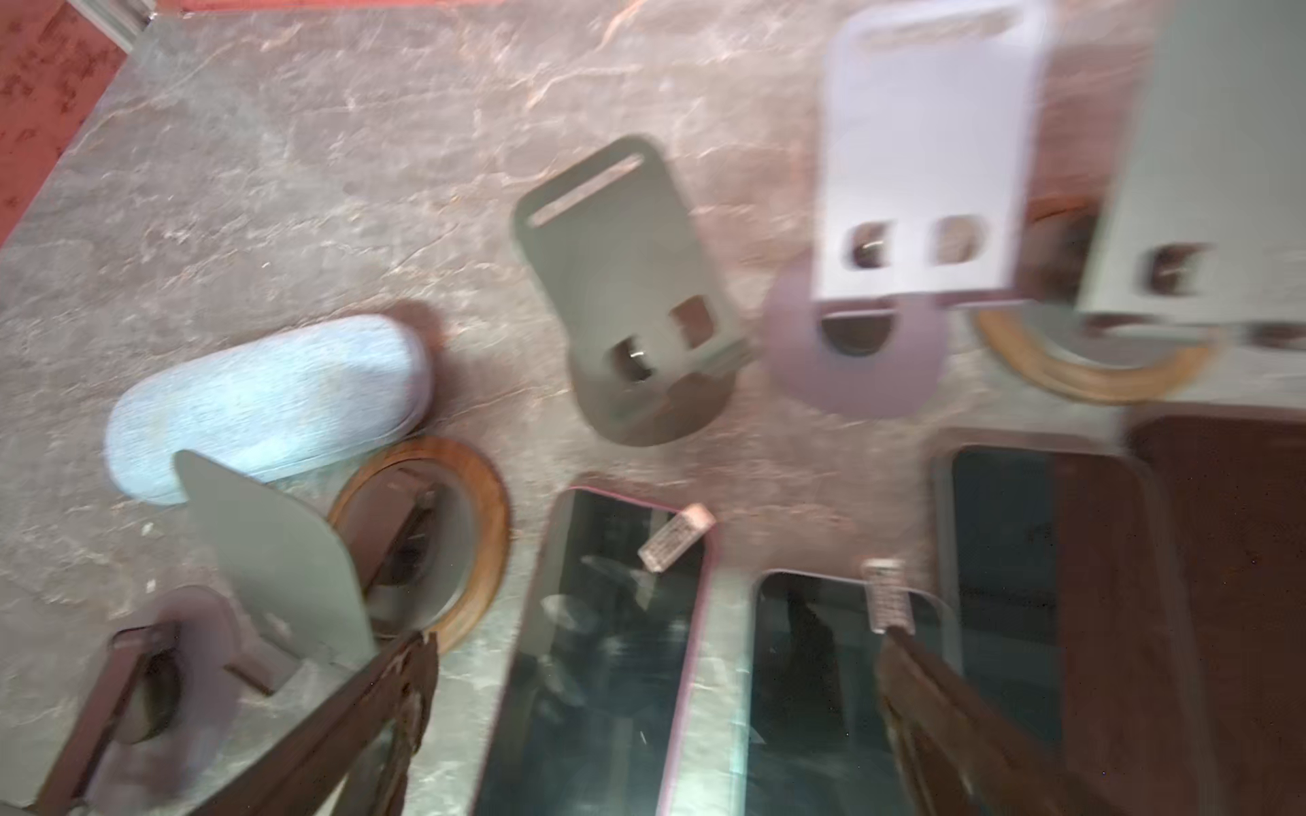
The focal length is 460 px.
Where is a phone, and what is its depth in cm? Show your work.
Position in the image: (587, 729)
Opposite edges: (516, 647), (687, 690)
Apparent size = √((687 - 516)² + (690 - 647)²) = 176 px
Real size ≈ 7.2 cm
Depth = focal length · real size / apparent size = 460 · 7.2 / 176 = 18.8 cm
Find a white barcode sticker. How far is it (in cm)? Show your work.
Position in the image: (682, 531)
Opposite edges: (644, 566), (706, 508)
Apparent size = √((706 - 644)² + (566 - 508)²) = 85 px
Real size ≈ 3.5 cm
Depth = focal length · real size / apparent size = 460 · 3.5 / 85 = 18.9 cm
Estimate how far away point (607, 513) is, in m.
0.204
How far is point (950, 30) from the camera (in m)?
0.130
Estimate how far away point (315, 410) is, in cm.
21.1
